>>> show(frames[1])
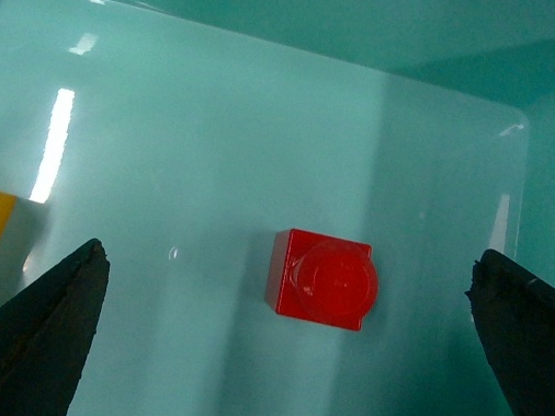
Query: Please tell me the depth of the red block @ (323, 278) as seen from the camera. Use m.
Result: About 0.136 m
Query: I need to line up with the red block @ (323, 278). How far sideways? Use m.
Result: Right: 0.015 m
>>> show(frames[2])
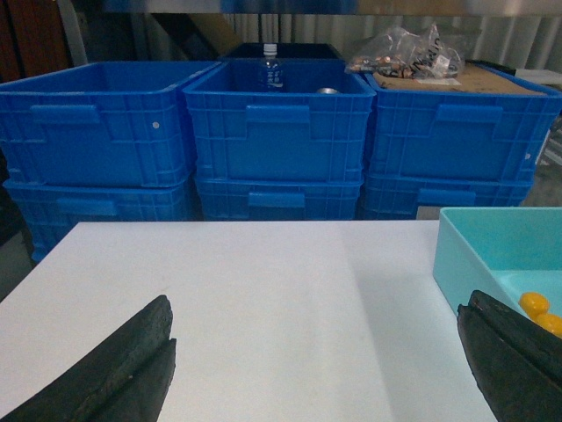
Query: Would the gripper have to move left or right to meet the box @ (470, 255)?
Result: Right
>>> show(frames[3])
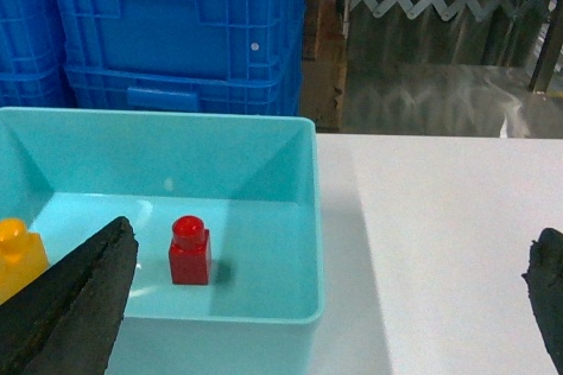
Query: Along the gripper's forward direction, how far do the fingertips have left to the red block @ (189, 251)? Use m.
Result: About 0.210 m
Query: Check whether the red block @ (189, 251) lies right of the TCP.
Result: No
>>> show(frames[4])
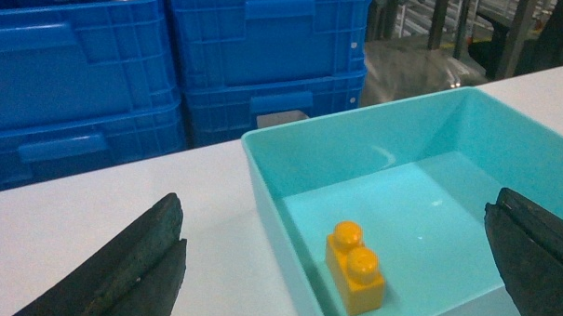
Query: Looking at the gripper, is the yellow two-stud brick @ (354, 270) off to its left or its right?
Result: Right
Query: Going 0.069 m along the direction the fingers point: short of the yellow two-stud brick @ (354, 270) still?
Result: Yes
